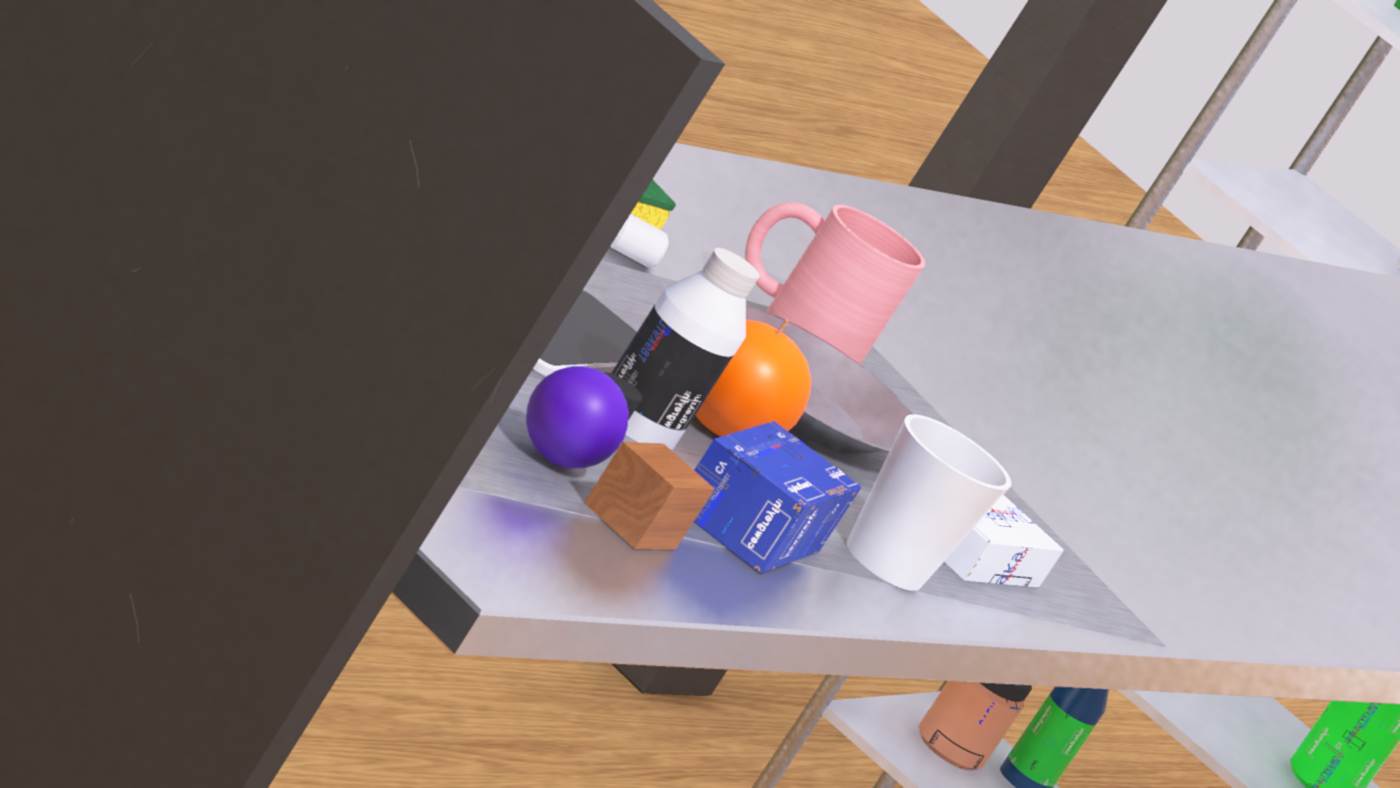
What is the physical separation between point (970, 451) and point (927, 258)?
2.077 feet

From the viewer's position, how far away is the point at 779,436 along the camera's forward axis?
3.186 m

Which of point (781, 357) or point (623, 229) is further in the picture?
point (623, 229)

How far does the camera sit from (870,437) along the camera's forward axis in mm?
3426

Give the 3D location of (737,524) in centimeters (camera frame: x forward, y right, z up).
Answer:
(312.0, 2.1, -7.3)

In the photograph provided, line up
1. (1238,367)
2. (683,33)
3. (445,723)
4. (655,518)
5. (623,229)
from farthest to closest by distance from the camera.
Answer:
(445,723) > (1238,367) > (623,229) > (655,518) > (683,33)

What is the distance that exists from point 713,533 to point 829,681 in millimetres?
1895

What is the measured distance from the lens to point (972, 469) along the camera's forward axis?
10.690ft

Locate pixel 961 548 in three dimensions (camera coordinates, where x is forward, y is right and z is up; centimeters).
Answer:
(330.9, 15.5, -9.2)

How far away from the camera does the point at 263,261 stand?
2.782m

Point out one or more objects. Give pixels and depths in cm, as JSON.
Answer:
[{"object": "mug", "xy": [839, 275], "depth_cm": 348.1}, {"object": "plug", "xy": [641, 242], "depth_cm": 348.3}]

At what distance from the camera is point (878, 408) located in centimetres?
345.8

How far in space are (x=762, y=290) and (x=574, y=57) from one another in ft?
2.821

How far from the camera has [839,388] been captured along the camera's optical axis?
3.466 metres

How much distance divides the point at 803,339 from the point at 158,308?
740mm

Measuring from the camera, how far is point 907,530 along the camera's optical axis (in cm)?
321.3

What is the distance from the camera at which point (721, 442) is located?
3.119m

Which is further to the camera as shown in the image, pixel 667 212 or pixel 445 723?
pixel 445 723
